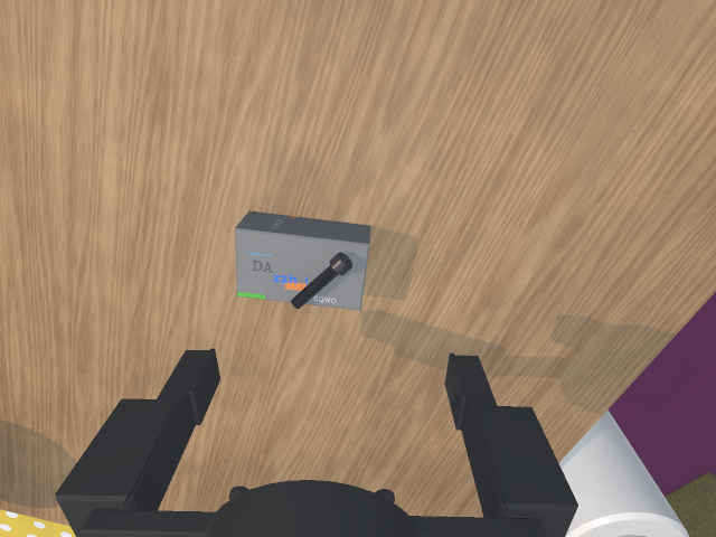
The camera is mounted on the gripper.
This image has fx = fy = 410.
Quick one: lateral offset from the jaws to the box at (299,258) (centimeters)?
1.7 cm left
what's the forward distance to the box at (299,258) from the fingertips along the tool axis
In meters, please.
0.040 m
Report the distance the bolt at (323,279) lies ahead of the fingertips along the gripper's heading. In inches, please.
1.3 in
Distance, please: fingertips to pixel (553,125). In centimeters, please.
14.2 cm
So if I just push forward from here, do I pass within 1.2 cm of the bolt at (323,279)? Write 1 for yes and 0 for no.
0
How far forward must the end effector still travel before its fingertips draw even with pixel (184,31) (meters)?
0.066 m
